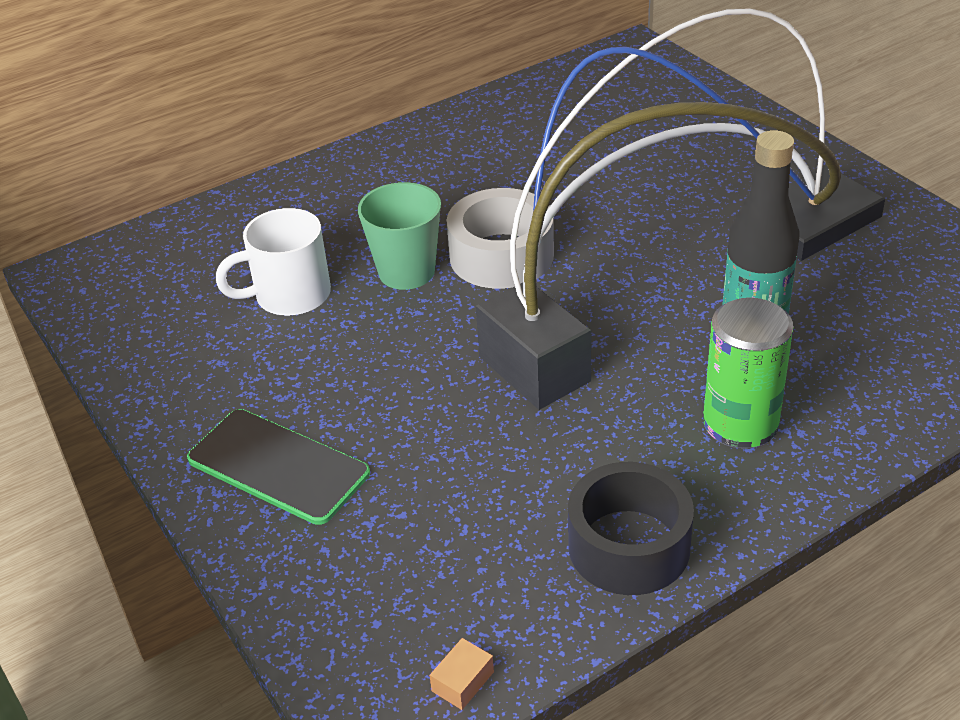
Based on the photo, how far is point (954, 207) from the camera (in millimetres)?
1357

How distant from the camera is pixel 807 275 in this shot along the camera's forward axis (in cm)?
128.5

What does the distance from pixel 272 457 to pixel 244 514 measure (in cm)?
6.1

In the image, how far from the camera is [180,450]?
3.764 feet

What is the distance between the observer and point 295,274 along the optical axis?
125.0 cm

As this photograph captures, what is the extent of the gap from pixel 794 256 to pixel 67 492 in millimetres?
1398

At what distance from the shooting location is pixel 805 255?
1299 millimetres

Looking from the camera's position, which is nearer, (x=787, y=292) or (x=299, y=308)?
(x=787, y=292)

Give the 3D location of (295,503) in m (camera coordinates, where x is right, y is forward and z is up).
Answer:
(-0.156, 1.081, -0.121)

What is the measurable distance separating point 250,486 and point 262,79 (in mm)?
530

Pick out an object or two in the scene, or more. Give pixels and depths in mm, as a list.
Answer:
- cup [404,247]: 1256 mm
- mug [282,272]: 1245 mm

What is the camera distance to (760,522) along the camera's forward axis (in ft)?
3.444

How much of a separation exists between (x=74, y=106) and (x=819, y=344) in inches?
30.84

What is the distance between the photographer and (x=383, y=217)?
1.310 m

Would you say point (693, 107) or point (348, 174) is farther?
point (348, 174)

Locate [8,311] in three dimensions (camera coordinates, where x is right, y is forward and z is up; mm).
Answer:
(-516, 1398, 53)

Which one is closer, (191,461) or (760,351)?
(760,351)

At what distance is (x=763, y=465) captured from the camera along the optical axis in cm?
109.7
